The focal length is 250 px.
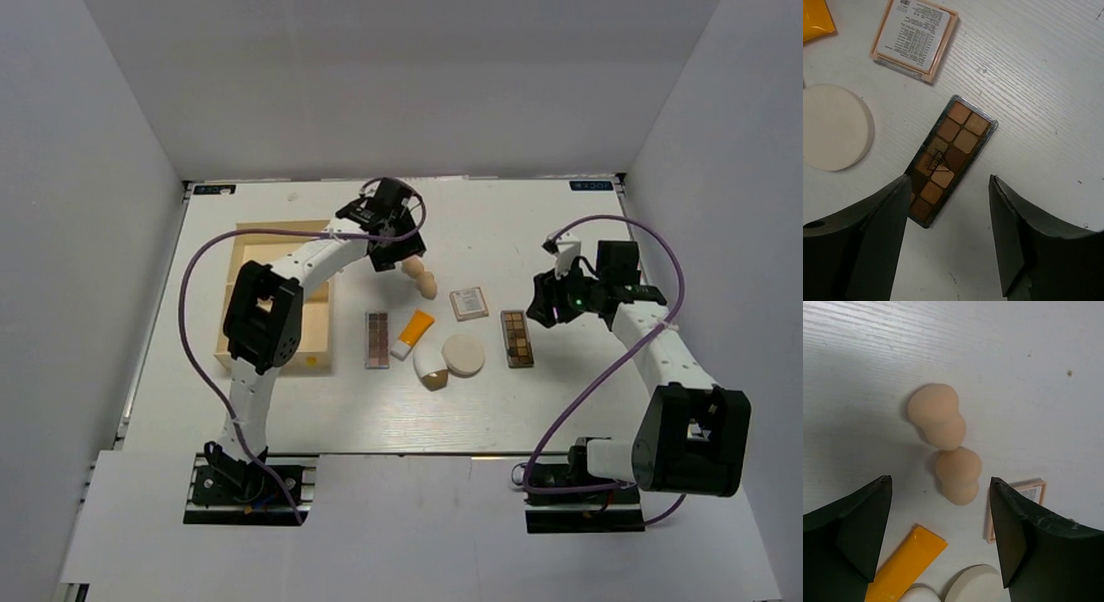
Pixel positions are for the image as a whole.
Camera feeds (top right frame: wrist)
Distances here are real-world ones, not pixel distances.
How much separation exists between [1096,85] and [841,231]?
0.784ft

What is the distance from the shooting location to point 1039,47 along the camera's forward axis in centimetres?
22.9

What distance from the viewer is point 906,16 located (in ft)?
0.782

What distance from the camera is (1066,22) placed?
0.223 m

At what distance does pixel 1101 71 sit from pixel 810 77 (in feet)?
0.972

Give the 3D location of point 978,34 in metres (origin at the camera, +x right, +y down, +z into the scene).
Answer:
(0.024, -0.112, 0.237)

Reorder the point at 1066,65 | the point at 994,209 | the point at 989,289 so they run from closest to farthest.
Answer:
the point at 994,209 → the point at 1066,65 → the point at 989,289

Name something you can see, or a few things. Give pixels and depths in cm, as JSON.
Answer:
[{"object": "brown palette", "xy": [948, 157], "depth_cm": 24.4}]

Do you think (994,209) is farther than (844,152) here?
No

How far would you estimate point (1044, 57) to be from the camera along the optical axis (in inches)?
8.99

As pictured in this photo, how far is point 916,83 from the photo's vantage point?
0.251m

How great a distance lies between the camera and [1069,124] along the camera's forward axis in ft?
0.747

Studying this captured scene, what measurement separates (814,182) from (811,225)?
0.232 meters

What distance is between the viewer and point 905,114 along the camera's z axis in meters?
0.254

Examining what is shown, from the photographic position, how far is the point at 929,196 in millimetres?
250

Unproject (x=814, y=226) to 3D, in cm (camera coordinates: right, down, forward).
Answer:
(-4.2, 2.3, 7.4)

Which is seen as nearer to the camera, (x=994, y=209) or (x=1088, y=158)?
(x=994, y=209)

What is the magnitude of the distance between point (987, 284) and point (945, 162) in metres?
0.135
